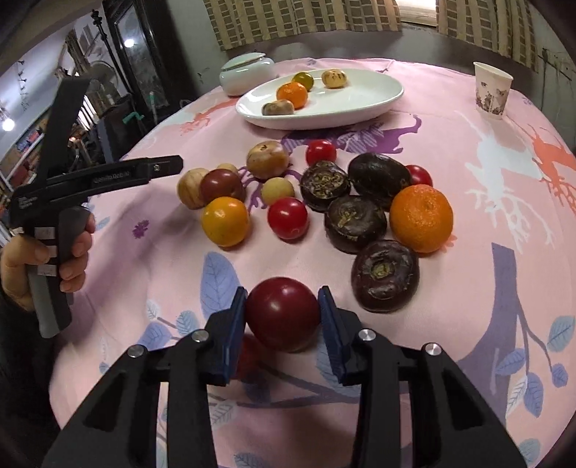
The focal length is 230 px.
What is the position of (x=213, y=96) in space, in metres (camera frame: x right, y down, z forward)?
(-0.192, -0.356, 0.485)

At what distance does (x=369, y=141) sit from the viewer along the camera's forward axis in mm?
222

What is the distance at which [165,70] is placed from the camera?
97.1 cm

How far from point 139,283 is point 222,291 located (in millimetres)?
92

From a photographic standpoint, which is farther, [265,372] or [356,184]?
[356,184]

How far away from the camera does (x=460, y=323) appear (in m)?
0.099

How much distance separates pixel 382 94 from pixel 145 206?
377mm

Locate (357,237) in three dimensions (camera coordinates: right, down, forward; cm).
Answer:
(4.3, 0.2, 13.6)

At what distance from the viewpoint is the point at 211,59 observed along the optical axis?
1.053 metres

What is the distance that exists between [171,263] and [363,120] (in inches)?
9.98

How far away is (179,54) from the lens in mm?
1010

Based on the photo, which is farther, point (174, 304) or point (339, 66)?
point (339, 66)

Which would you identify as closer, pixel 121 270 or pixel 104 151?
pixel 121 270

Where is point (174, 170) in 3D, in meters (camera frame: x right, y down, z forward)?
(-0.103, -0.058, 0.182)

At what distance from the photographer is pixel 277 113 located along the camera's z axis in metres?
0.258

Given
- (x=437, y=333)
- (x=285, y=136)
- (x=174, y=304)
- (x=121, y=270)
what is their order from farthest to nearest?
(x=285, y=136)
(x=121, y=270)
(x=174, y=304)
(x=437, y=333)

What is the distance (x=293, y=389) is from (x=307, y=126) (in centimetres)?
24.6

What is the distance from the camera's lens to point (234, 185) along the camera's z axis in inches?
7.52

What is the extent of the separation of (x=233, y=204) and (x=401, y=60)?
1.056 metres

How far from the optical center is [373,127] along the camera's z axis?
0.783 feet

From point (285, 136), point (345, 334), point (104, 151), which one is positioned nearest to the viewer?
point (345, 334)

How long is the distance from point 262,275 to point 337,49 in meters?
1.119

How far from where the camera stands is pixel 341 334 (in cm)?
7.9
